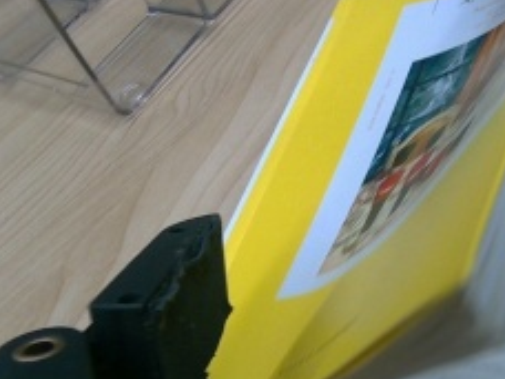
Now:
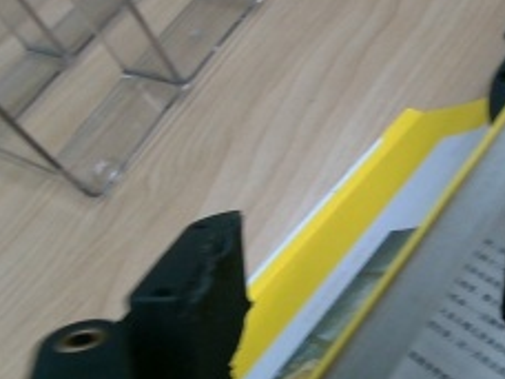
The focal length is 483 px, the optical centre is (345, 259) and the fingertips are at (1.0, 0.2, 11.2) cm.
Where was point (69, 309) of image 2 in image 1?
[97, 214]
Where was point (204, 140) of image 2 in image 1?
[231, 68]
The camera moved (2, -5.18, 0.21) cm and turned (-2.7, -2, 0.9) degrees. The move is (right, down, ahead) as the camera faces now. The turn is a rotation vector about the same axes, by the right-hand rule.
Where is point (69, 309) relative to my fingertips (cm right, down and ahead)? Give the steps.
In image 1: (97, 214)
Lens distortion: small
With the camera's turn undone = (97, 214) rotated by (2.7, 2, -0.9) degrees = (116, 196)
Shift in y = 196 - 309 = -113 px
Pixels from centre = 196 - 259 = -63 px
Depth = (focal length * move down - pixels from centre * move ahead) / shift = (483 * (-5.18) - (-63) * 0.21) / (-113) = (-2501.94 - (-13.23)) / (-113) = -2488.71 / (-113) = 22.0 cm
Right of the camera = (x - centre x) * depth / focal length = (69 - 345) * 22.0 / 483 = -12.6 cm
Down from the camera = (y - centre y) * depth / focal length = (309 - 259) * 22.0 / 483 = 2.3 cm
Offset = (right, down, depth) - fingertips = (-12.6, 2.3, 22.0) - (1.0, 0.2, 11.2) = (-13.6, 2.1, 10.8) cm
Is that point where the fingertips would close? no
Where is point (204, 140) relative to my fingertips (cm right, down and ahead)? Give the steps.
In image 1: (231, 68)
Lens distortion: small
With the camera's turn undone = (231, 68) rotated by (2.7, 2, -0.9) degrees = (243, 44)
Shift in y = 44 - 140 = -96 px
Pixels from centre = 44 - 259 = -215 px
Depth = (focal length * move down - pixels from centre * move ahead) / shift = (483 * (-5.18) - (-215) * 0.21) / (-96) = (-2501.94 - (-45.15)) / (-96) = -2456.79 / (-96) = 25.6 cm
Right of the camera = (x - centre x) * depth / focal length = (204 - 345) * 25.6 / 483 = -7.5 cm
Down from the camera = (y - centre y) * depth / focal length = (140 - 259) * 25.6 / 483 = -6.3 cm
Offset = (right, down, depth) - fingertips = (-7.5, -6.3, 25.6) - (1.0, 0.2, 11.2) = (-8.5, -6.5, 14.4) cm
Is that point where the fingertips would close? no
